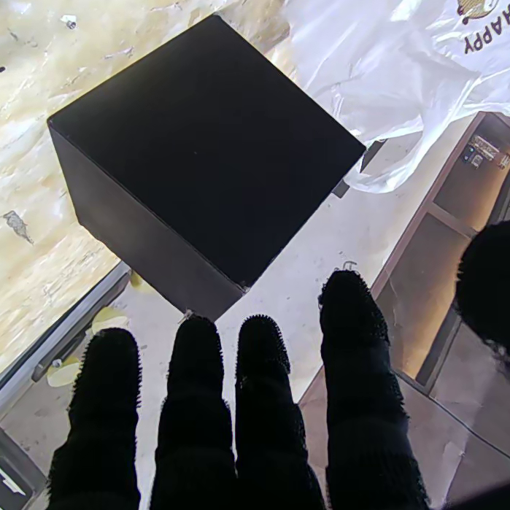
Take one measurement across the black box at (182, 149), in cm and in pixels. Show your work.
Real size ≈ 14.3 cm
Edge pixels: (106, 81), (287, 243)
Size in pixels = √((287 - 106)² + (243 - 81)²) = 243 px
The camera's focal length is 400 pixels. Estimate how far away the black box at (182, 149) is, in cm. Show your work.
Distance from the camera = focal length × real size / size in pixels = 400 × 14.3 / 243 = 23.5 cm
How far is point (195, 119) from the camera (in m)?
0.243
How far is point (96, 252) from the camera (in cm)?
44.1
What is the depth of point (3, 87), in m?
0.182
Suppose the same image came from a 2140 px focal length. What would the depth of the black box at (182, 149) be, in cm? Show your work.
Distance from the camera = focal length × real size / size in pixels = 2140 × 14.3 / 243 = 125.9 cm
